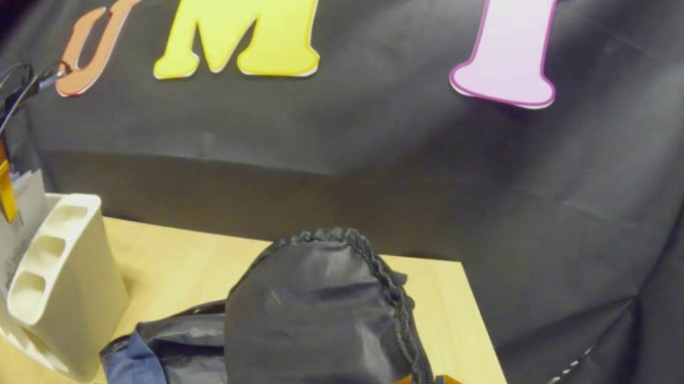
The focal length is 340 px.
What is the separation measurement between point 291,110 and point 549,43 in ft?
1.441

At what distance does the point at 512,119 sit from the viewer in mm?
496

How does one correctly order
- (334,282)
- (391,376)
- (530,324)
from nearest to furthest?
(391,376), (334,282), (530,324)

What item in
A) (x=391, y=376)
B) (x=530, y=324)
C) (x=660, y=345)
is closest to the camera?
(x=391, y=376)

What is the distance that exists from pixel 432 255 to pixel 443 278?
0.202ft

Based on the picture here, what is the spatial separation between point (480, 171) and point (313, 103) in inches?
12.40

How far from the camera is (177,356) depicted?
0.369 metres

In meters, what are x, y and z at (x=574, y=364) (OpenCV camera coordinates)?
(0.601, 0.497, 0.621)

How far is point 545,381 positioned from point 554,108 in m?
0.833

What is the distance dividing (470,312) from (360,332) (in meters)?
0.463

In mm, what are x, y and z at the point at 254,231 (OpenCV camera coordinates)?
(-188, 87, 704)

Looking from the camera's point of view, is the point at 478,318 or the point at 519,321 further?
the point at 519,321

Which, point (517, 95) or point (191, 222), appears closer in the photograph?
point (517, 95)

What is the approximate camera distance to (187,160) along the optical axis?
2.110 ft

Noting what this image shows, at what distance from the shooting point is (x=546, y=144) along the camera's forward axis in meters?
0.500

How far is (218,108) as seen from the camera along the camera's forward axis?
599 mm

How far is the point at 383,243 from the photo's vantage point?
66.9 centimetres

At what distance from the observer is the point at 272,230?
0.696 meters

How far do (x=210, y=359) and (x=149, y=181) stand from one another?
0.497 meters

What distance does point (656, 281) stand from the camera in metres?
0.456

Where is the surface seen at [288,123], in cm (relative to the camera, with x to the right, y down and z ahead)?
(-9.6, -13.8, 58.2)

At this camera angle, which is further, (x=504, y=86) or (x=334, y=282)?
(x=504, y=86)

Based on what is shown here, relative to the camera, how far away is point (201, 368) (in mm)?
362
